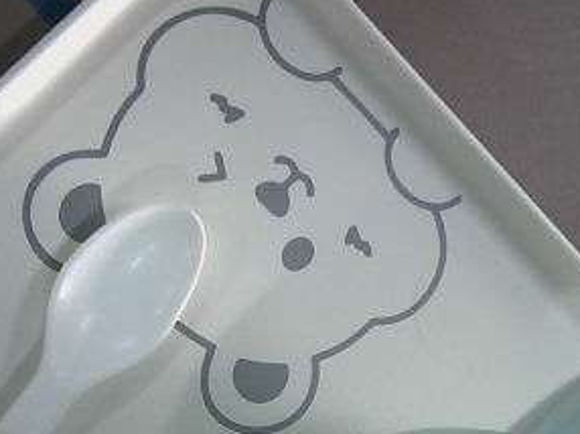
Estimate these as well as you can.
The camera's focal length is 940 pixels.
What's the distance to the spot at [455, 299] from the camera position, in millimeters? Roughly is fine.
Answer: Approximately 290mm.
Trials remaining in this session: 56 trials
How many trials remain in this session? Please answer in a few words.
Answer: 56 trials
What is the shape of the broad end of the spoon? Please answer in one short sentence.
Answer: The broad end of the spoon is oval.
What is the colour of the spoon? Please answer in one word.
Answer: White
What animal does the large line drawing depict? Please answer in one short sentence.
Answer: The drawing depicts a bear.
